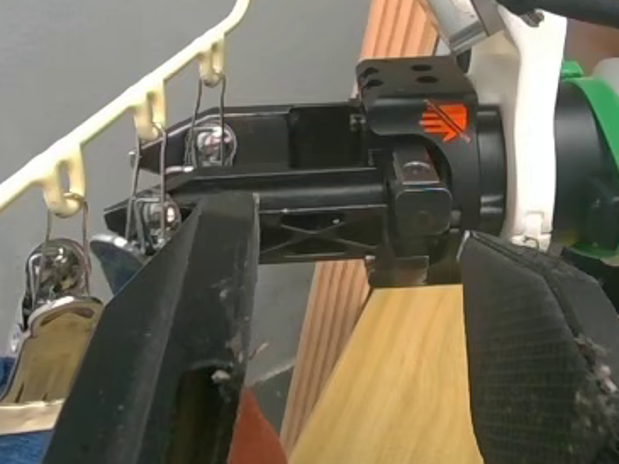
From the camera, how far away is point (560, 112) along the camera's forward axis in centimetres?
16.8

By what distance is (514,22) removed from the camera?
0.148 metres

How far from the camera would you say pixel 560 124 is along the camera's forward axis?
0.547ft

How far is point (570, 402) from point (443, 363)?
448 mm

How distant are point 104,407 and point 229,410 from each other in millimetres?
13

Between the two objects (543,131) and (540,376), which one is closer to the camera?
(540,376)

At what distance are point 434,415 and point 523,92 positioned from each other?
1.116 ft

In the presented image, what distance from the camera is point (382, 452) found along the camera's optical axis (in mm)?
424

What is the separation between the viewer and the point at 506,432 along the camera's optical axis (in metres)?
0.081

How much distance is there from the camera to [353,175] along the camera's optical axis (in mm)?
157

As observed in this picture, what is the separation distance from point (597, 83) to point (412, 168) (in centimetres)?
6.4

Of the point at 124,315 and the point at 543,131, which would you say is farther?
the point at 543,131

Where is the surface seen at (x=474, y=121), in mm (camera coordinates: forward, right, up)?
(161, 41, 27)

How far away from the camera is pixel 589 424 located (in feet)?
0.214

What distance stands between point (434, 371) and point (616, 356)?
0.437m

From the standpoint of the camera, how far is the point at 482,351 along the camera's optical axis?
0.303 feet

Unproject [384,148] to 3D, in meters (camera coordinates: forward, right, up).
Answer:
(0.161, 0.018, 0.020)

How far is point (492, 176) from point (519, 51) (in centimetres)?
3.1

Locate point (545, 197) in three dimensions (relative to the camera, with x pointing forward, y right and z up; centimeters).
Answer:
(16.2, 5.8, 0.8)

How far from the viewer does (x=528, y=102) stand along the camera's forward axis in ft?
0.511
